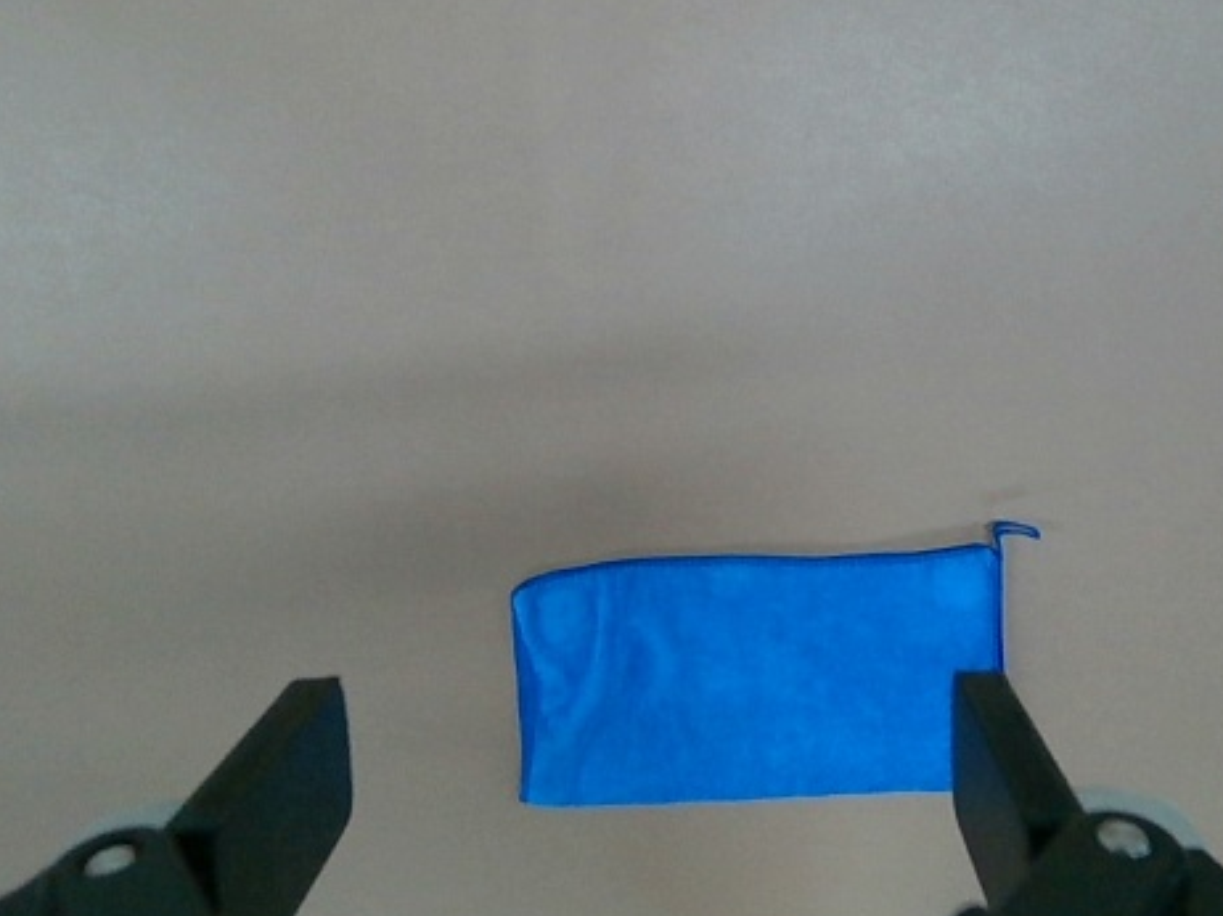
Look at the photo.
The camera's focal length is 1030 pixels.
The cloth — how wide is it in reality? Tell me briefly.
=> The cloth: about 0.151 metres.
Give me the range from the camera to the cloth. Tell me briefly.
=> Depth: 0.616 metres.
